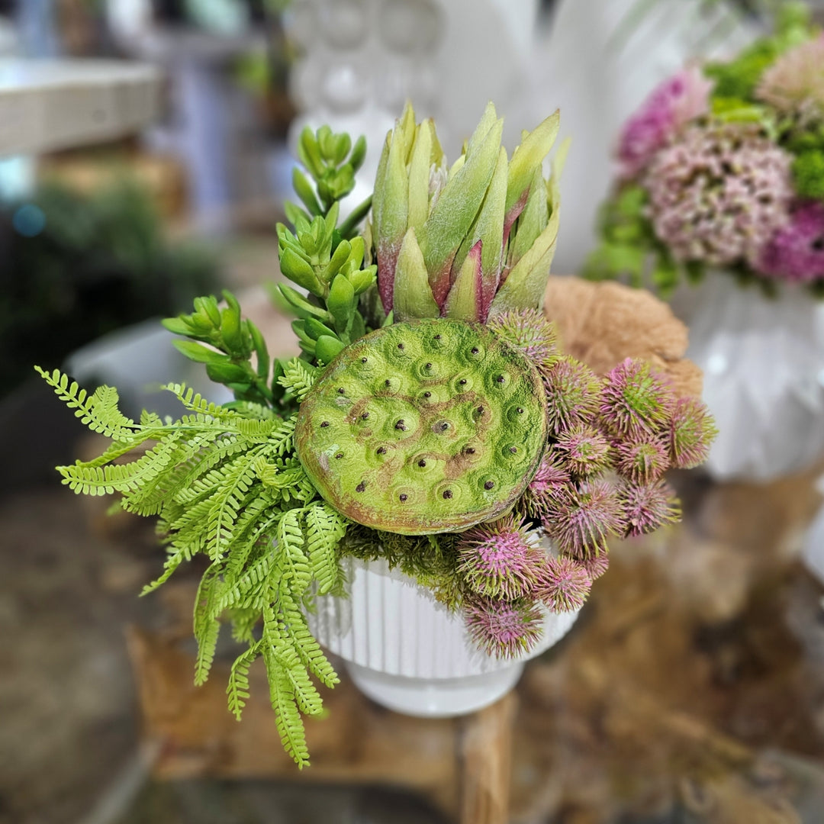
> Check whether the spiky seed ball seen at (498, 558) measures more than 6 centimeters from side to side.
No
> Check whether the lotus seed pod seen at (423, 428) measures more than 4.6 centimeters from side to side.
Yes
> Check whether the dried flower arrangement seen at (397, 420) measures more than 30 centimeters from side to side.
No
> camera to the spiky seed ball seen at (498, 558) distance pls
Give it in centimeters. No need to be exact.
Estimated at 39 centimeters.
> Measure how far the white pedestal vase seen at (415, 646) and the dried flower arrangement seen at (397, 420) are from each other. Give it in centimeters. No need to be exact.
Just about 10 centimeters.
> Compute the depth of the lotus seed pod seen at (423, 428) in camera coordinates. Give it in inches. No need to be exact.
16 inches or so.
